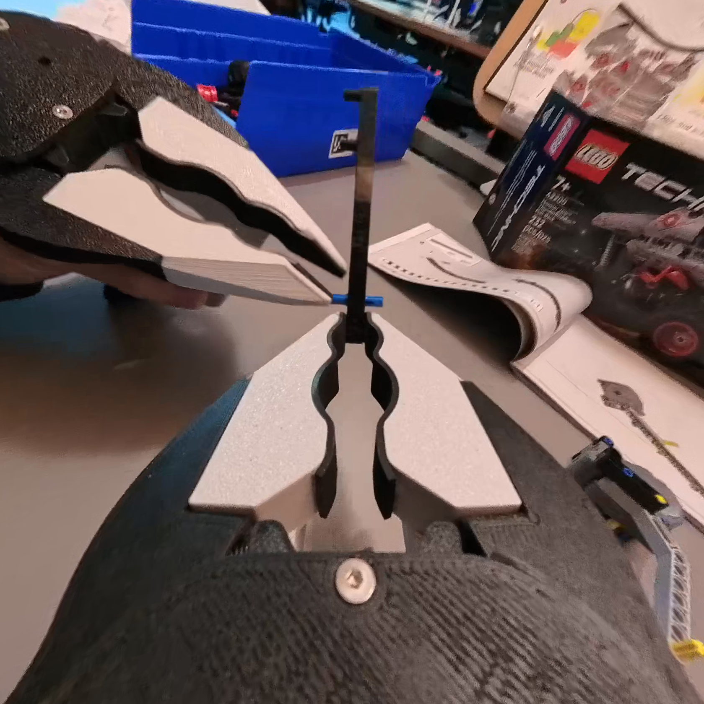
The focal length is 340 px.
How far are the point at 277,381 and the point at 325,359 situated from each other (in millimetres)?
17

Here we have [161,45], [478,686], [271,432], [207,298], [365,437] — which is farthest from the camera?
[161,45]

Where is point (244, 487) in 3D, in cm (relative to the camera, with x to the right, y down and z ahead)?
(-2.1, 2.7, 6.7)

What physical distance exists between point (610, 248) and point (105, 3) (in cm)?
72.3

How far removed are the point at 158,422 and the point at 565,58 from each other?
0.512 m

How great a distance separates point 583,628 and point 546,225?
331 millimetres

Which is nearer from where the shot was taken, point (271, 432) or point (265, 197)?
point (271, 432)

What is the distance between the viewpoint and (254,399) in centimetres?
8.8

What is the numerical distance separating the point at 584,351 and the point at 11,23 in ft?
1.239

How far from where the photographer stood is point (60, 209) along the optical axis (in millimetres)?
113

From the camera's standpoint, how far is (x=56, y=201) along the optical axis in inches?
4.45

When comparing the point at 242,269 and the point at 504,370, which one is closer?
the point at 242,269

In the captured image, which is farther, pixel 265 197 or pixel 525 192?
pixel 525 192

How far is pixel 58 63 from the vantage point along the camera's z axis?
122mm

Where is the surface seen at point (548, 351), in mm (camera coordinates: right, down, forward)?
(159, -1, 274)

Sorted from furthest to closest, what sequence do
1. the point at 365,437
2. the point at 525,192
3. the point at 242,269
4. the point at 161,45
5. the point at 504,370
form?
the point at 161,45 → the point at 525,192 → the point at 504,370 → the point at 365,437 → the point at 242,269

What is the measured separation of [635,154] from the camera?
0.799 feet

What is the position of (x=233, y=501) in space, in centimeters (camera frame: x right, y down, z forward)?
(-2.3, 2.8, 6.5)

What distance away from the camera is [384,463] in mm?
72

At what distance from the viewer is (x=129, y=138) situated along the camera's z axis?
13.9 centimetres

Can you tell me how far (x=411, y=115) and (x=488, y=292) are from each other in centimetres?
33.5

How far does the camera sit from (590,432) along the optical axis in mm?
228

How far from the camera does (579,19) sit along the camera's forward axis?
1.143 ft
